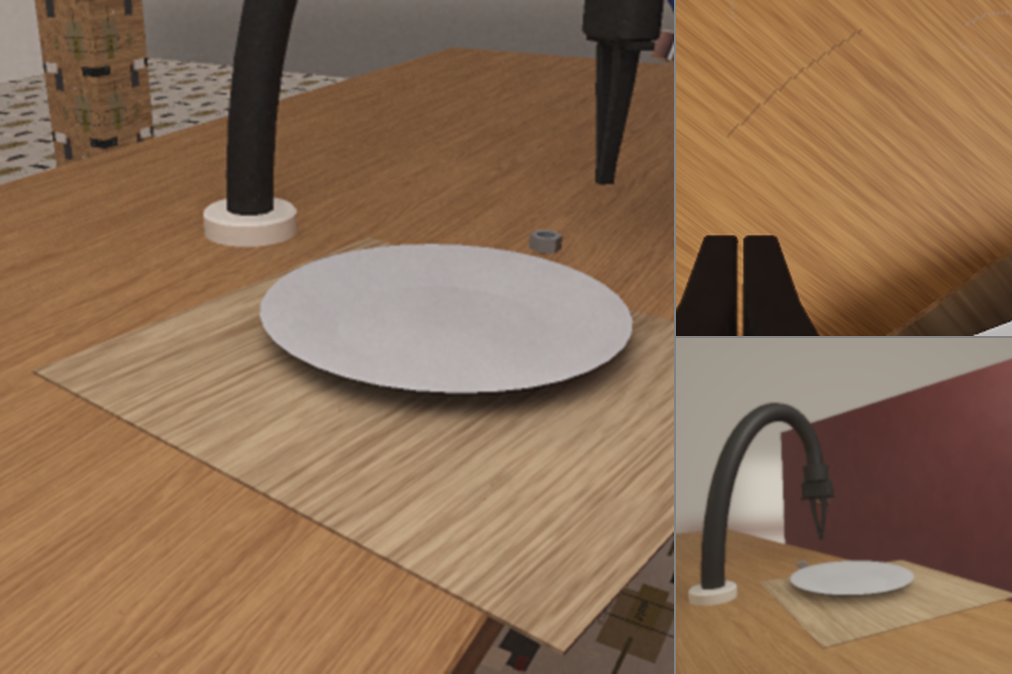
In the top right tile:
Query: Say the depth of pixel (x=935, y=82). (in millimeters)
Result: 177 millimeters
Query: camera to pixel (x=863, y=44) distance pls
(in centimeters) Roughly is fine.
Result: 17 centimeters
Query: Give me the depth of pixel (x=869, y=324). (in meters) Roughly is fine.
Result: 0.20 meters
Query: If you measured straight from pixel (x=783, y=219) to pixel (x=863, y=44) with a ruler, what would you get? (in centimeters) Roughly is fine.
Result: 5 centimeters
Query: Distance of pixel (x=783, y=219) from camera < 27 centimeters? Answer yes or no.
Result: yes
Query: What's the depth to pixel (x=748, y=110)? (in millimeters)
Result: 170 millimeters
